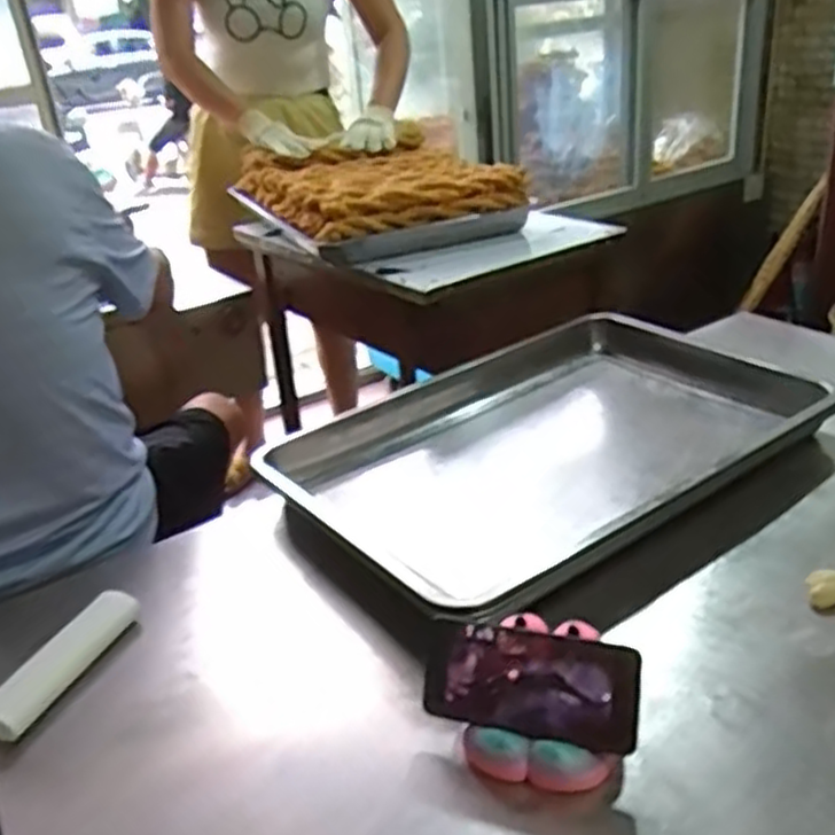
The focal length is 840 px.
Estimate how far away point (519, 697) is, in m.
0.607
